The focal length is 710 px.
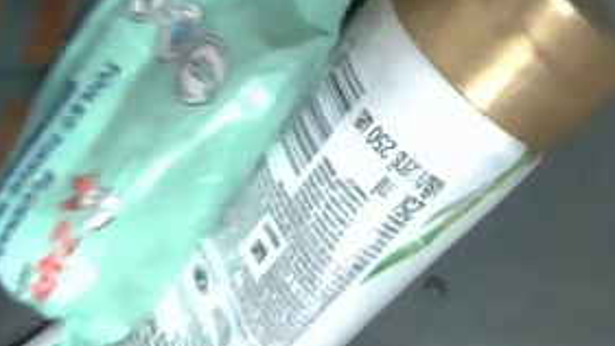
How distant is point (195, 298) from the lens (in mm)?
178

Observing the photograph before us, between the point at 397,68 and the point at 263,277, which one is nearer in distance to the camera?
the point at 397,68

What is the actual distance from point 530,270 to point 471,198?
4.3 cm

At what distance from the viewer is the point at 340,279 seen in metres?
0.155

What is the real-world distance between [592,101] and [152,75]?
3.65 inches

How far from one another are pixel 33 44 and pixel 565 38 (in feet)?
0.429

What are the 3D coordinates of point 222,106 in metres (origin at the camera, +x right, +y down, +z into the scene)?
(-0.017, -0.014, 0.150)

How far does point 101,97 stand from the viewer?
16.7 cm

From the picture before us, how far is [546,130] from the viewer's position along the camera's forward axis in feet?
0.453

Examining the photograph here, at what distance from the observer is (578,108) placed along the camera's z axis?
136mm

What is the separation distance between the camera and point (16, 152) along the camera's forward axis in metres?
0.188

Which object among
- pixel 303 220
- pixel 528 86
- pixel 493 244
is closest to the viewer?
pixel 528 86

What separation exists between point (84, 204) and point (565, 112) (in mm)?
105

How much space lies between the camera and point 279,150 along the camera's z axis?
15.2cm

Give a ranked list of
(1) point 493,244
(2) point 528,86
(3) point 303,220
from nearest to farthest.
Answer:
(2) point 528,86, (3) point 303,220, (1) point 493,244

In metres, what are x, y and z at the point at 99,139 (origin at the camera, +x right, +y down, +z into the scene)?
(-0.045, -0.008, 0.164)

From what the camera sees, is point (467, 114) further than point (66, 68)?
No

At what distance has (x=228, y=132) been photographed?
15.1cm

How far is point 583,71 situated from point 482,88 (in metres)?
0.020

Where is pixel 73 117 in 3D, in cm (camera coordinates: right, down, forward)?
(-5.2, -1.3, 17.1)

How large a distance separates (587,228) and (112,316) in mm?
120

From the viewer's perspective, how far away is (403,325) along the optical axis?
19.3 centimetres

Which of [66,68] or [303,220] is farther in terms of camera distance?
[66,68]
